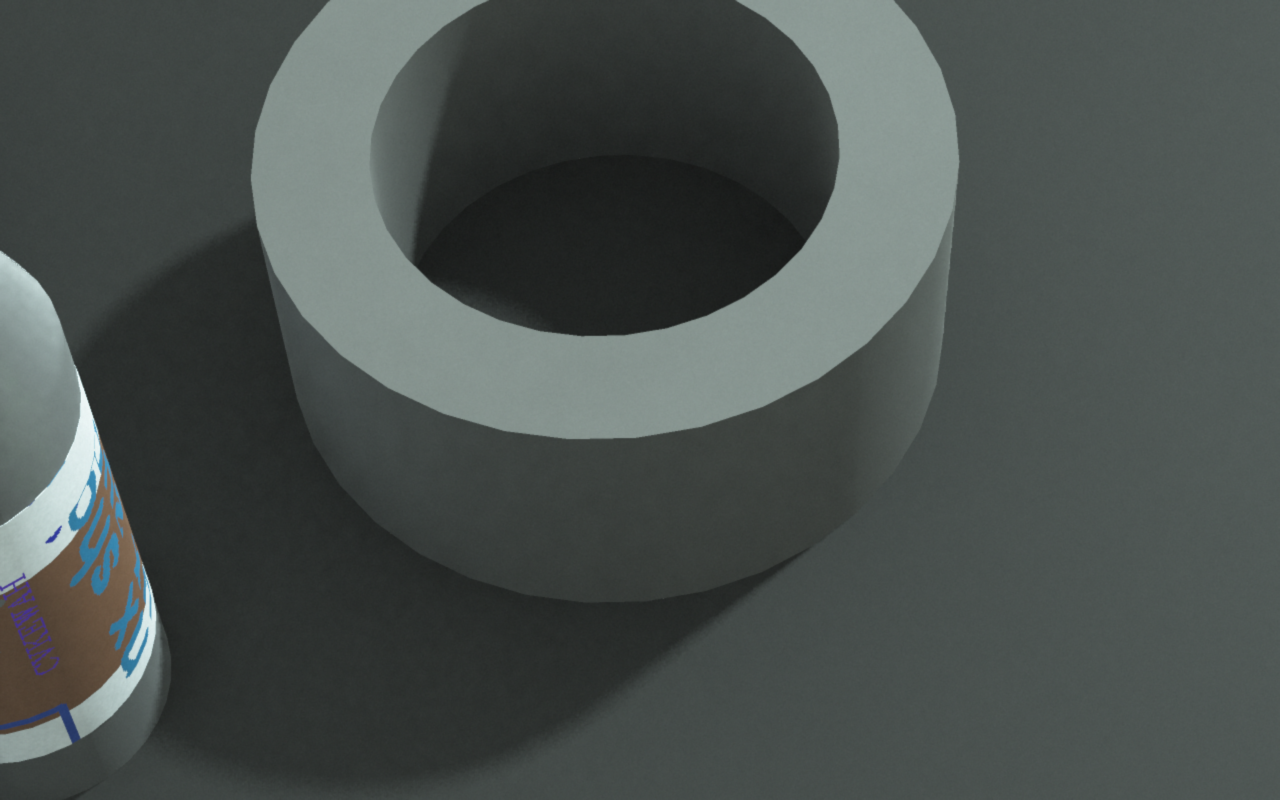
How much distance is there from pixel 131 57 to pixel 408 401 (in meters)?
0.137

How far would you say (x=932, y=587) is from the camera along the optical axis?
46.4 centimetres

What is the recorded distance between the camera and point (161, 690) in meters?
0.453

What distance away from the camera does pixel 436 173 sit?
1.633ft

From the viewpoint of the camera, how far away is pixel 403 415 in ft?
1.431

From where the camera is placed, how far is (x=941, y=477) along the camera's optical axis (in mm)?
477

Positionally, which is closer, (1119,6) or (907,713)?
(907,713)

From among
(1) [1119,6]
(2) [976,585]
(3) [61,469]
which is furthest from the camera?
(1) [1119,6]

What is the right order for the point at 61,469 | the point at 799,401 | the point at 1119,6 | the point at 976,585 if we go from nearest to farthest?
the point at 61,469
the point at 799,401
the point at 976,585
the point at 1119,6

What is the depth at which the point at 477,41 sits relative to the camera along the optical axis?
0.483 m

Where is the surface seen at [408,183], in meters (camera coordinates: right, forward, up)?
(-0.040, 0.489, 0.037)

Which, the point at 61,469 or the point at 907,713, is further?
the point at 907,713

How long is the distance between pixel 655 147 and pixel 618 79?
19 mm

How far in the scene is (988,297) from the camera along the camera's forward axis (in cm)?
49.8

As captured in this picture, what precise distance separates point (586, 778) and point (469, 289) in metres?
0.099

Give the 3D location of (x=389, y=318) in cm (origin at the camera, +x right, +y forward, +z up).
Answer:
(-3.9, 43.9, 1.3)

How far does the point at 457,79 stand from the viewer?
486 millimetres

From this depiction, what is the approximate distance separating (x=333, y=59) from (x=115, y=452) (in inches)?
3.05

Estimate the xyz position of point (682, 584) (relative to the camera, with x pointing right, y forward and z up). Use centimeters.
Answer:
(0.7, 46.2, -3.0)

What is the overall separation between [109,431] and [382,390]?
0.075 m

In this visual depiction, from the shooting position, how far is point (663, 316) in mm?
498

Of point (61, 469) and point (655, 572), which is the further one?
point (655, 572)

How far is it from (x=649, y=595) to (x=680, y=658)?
0.012 m
